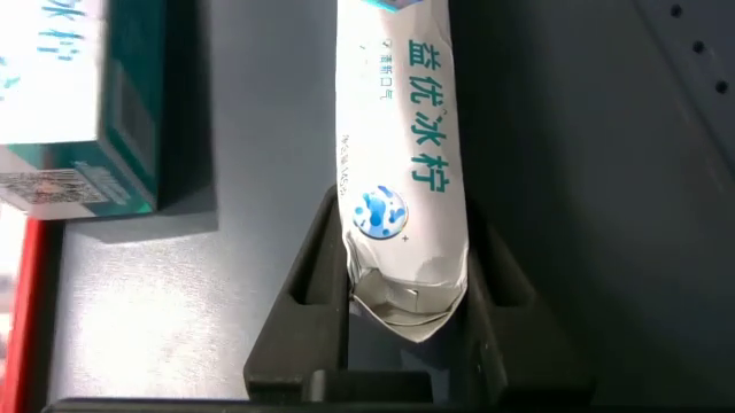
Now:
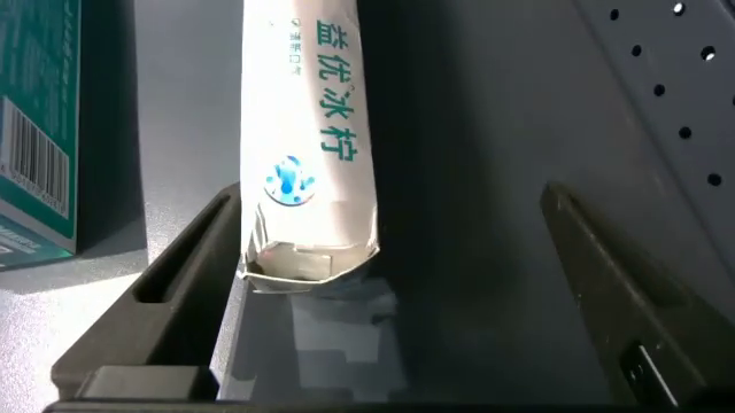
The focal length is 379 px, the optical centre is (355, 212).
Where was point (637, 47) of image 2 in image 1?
[699, 43]
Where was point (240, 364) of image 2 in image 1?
hidden
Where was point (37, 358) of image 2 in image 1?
[122, 301]
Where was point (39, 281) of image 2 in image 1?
[124, 233]
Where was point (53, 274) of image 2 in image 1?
[136, 228]
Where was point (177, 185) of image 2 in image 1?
[246, 154]
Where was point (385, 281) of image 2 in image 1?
hidden
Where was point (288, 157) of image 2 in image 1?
moved
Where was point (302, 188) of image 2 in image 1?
moved
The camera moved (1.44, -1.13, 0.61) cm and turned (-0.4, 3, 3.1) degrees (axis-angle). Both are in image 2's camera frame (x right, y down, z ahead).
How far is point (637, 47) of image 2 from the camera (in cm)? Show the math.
In image 1: (699, 43)
Lens distortion: too large to triangulate
Depth ~ 18.0 cm
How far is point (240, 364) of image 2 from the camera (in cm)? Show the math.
In image 1: hidden, so can't triangulate
Depth ~ 13.1 cm
